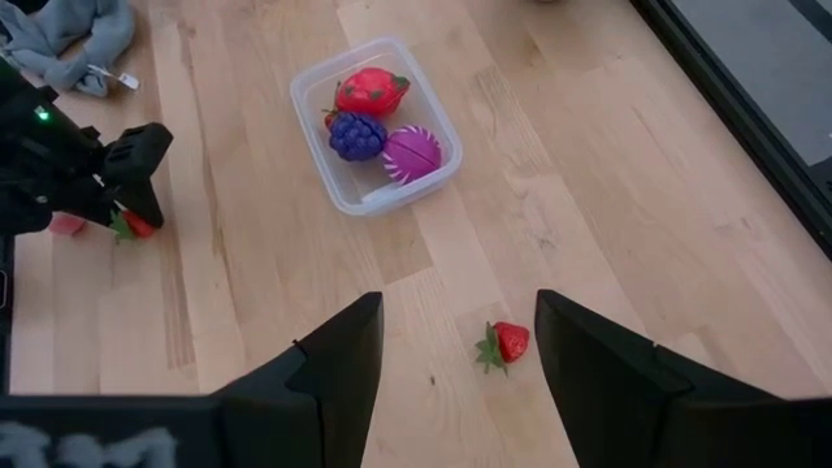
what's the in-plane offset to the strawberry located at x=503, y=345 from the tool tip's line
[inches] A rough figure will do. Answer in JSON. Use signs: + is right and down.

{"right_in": 2, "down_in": 5}

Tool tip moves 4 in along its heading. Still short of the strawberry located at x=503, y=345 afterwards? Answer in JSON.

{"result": true}

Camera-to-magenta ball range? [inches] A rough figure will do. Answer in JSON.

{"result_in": 15}

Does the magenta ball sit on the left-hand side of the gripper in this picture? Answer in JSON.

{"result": true}

